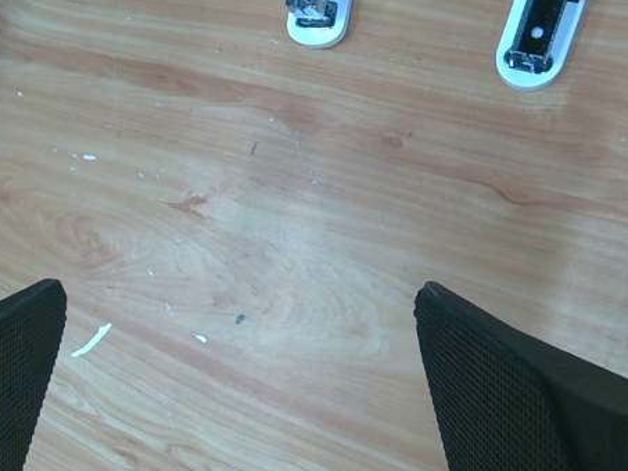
Q: Work out how far pixel (488, 207) is from the camera's viewpoint. Measure in inches.
A: 10.6
Q: How far is pixel (131, 279) beyond pixel (399, 13) as seen from the camera? Measure in inches.
A: 1.7
Q: How far is pixel (488, 207) located from pixel (110, 360)? Measure in inches.
A: 8.6
Q: What is the depth value of pixel (264, 370)? Measure in inches.
A: 11.9
Q: distance from camera to pixel (384, 126)? Measure in inches.
A: 11.2
Q: Report the depth value at pixel (272, 416). Measure in inches.
A: 11.8
Q: Give the depth of pixel (110, 360) relative to the camera. Measure in inches.
A: 13.0
